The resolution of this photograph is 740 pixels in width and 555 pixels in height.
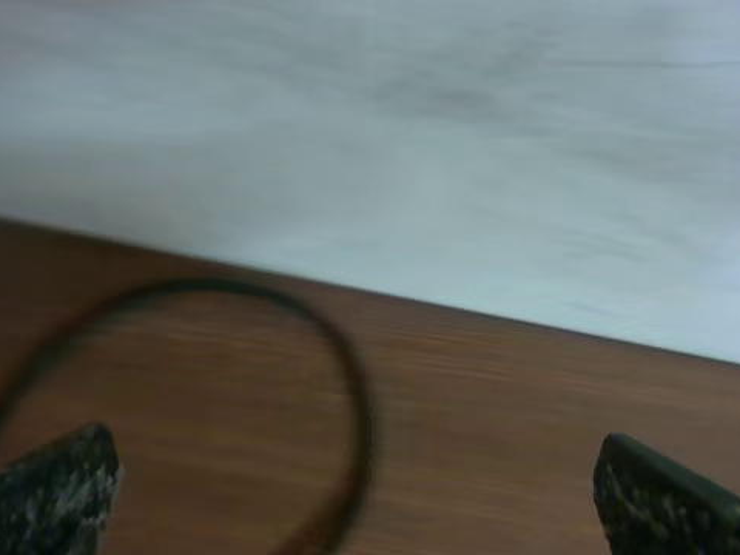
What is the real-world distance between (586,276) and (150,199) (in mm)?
190

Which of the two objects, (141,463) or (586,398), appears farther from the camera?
(586,398)

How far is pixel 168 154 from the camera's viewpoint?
0.603 feet

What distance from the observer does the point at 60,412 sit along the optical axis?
0.194 m

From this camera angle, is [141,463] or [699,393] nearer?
[141,463]

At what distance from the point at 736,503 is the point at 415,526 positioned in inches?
6.25

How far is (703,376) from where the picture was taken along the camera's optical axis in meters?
0.276

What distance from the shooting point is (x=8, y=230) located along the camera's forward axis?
8.68 inches

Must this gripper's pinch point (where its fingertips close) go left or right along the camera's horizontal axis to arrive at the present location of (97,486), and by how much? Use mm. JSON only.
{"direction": "left", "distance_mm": 47}

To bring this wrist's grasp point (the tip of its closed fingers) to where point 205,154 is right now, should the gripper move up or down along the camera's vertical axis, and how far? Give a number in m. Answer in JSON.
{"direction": "up", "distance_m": 0.079}

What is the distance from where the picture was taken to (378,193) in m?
0.193

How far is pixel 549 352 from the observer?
0.259 meters

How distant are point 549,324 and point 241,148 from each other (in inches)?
7.10

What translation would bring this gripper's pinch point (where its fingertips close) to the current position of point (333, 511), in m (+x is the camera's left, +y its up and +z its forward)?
(0.013, -0.061, 0.106)

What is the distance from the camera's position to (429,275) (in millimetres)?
236

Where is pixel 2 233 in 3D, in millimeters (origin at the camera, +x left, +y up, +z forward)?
(163, 20, 219)

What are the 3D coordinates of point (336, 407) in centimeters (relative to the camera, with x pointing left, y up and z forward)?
(1.5, -5.7, 22.0)

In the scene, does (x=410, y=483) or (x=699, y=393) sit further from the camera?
(x=699, y=393)

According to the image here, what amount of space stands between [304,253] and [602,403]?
0.548 ft

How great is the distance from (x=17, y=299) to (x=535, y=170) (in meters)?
0.216

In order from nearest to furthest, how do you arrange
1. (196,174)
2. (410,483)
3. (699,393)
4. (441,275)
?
(196,174), (410,483), (441,275), (699,393)

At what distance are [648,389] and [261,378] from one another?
200 mm

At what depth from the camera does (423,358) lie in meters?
0.241

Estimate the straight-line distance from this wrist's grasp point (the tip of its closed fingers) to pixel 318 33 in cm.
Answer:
12.4

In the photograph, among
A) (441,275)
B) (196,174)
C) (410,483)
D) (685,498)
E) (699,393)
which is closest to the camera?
(685,498)

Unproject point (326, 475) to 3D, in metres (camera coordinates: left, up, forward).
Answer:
(0.018, -0.082, 0.207)

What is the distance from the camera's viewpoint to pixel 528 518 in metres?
0.218
